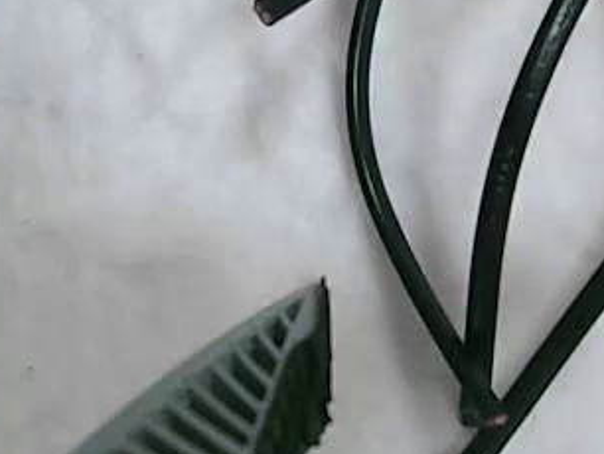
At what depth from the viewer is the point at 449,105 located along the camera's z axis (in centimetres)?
15.5

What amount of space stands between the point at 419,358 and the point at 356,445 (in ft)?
0.060

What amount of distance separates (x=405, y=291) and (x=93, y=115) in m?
0.067

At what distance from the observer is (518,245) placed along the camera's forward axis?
5.97 inches

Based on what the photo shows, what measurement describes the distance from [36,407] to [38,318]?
0.016 m

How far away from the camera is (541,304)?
150mm

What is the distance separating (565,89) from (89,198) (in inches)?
3.47

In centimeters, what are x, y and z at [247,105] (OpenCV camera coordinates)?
(-1.0, -2.2, 16.3)

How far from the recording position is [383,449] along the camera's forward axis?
0.156 metres

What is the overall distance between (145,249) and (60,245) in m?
0.016

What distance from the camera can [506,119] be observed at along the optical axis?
13.6cm

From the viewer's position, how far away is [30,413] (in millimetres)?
171

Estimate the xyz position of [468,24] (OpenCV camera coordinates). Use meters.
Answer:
(0.029, -0.036, 0.155)

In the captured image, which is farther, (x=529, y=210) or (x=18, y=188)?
(x=18, y=188)

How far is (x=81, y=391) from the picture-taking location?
0.553 ft

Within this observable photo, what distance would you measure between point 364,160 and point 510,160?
0.090ft

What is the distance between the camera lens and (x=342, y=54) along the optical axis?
0.522ft

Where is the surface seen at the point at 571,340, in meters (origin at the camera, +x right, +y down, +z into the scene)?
(0.044, 0.018, 0.146)

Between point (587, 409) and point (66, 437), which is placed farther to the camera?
point (66, 437)

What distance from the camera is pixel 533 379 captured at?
0.147 meters

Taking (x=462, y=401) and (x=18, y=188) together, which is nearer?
(x=462, y=401)
